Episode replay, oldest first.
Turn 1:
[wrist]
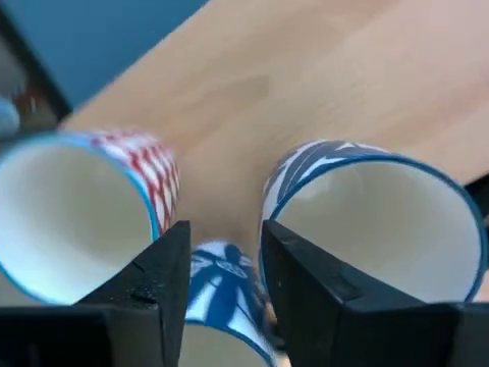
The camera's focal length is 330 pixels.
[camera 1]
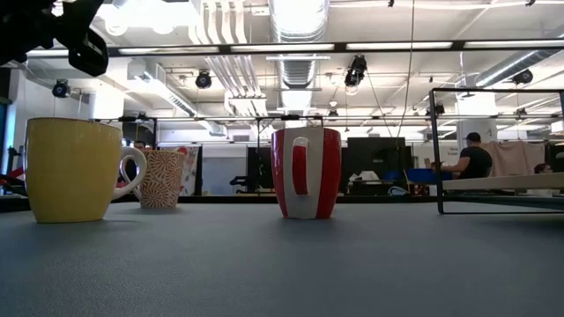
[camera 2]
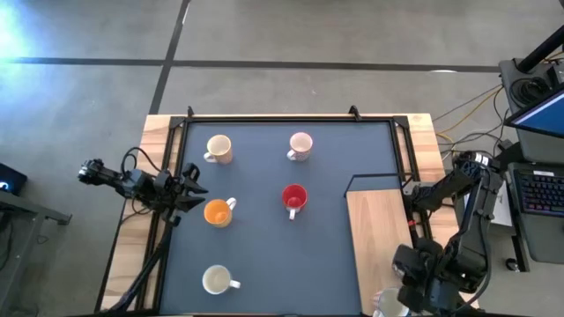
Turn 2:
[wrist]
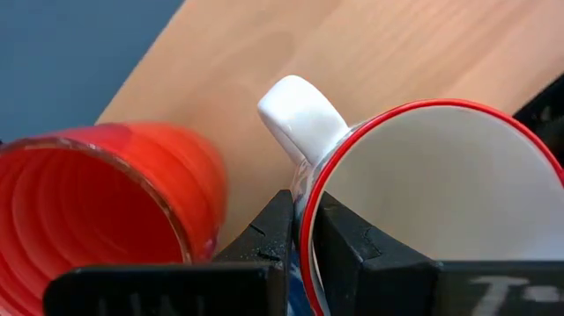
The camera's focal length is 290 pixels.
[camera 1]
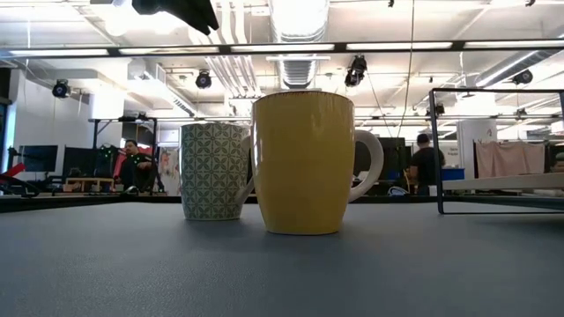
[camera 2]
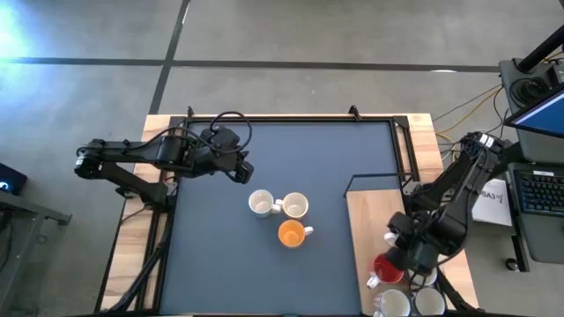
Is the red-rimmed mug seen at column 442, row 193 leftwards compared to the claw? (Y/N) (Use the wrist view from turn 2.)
N

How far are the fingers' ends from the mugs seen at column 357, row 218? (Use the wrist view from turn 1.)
Roughly 0.139 m

